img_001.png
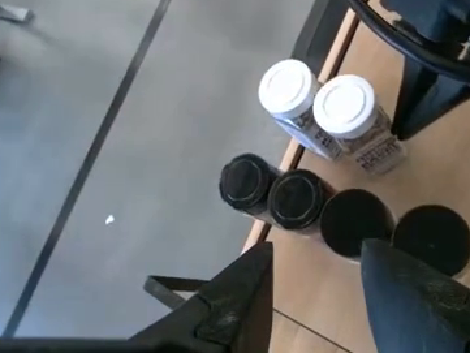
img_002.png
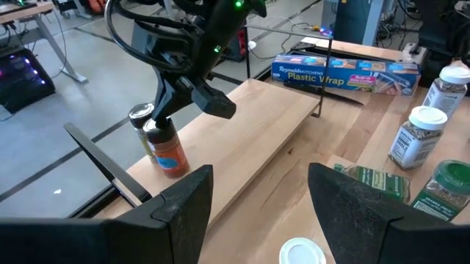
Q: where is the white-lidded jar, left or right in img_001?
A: right
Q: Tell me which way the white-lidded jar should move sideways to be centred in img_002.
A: left
